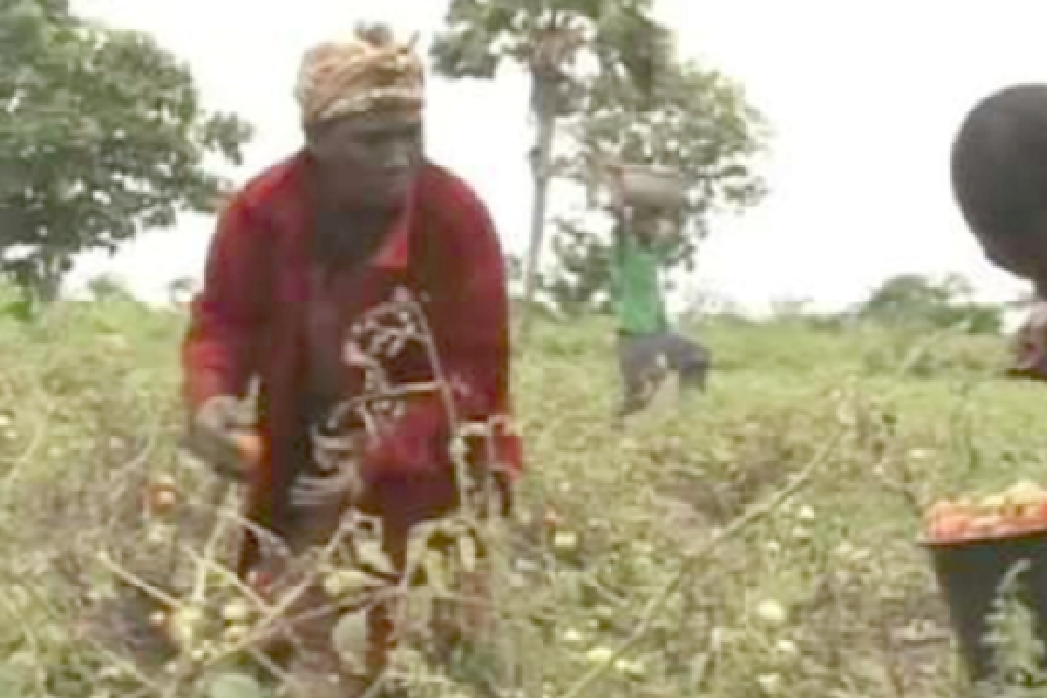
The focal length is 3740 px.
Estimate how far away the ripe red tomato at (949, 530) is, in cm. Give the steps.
Endpoints: (927, 528), (969, 527)
Real size ≈ 4.9 cm
Apparent size = √((969 − 927)² + (528 − 527)²) = 42 px
Depth = focal length × real size / apparent size = 3740 × 4.9 / 42 = 436.3 cm
